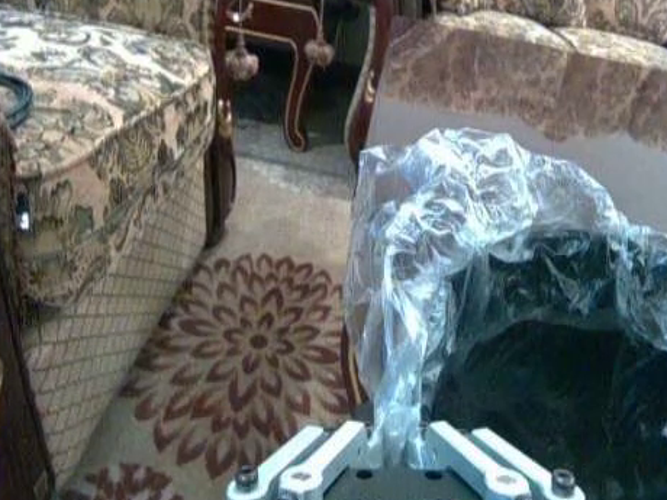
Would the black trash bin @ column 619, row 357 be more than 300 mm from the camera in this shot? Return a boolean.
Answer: False
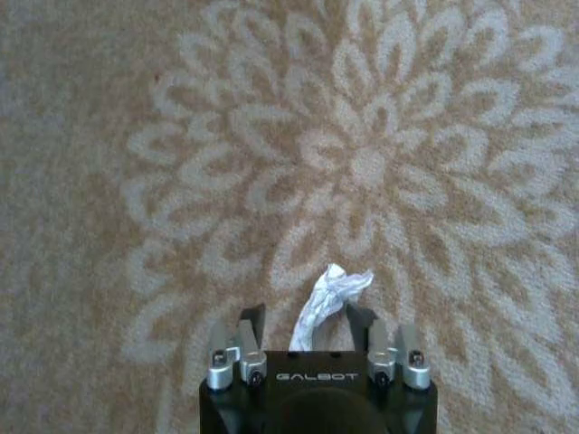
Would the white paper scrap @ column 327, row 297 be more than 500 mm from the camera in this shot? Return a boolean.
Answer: False
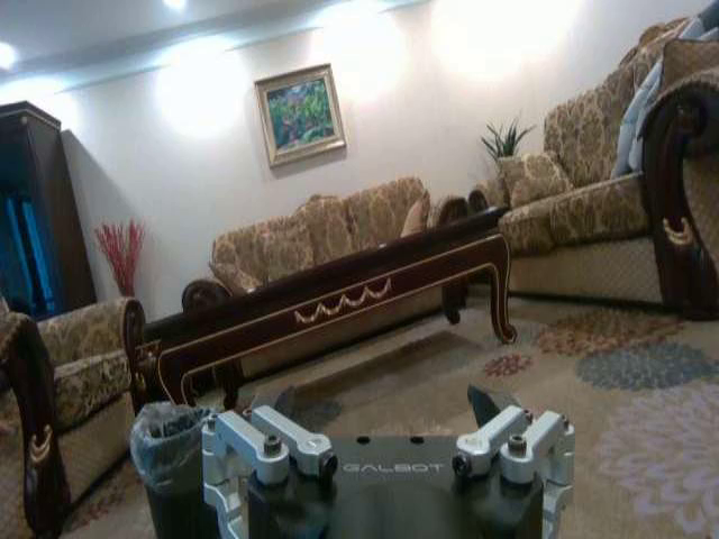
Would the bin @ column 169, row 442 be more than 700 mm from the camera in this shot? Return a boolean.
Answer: True
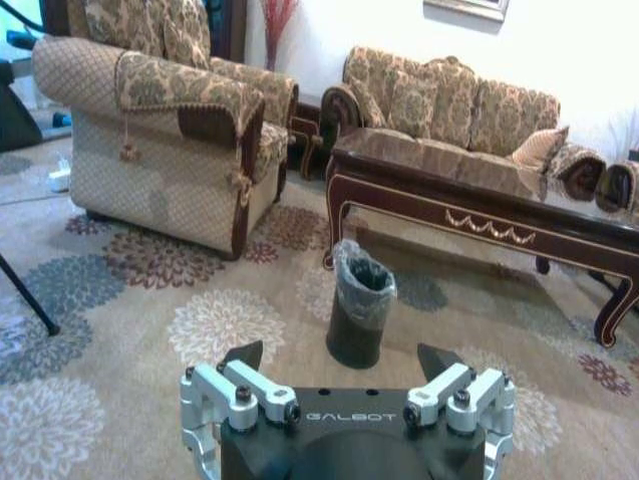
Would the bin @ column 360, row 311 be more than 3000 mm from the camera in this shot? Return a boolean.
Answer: False
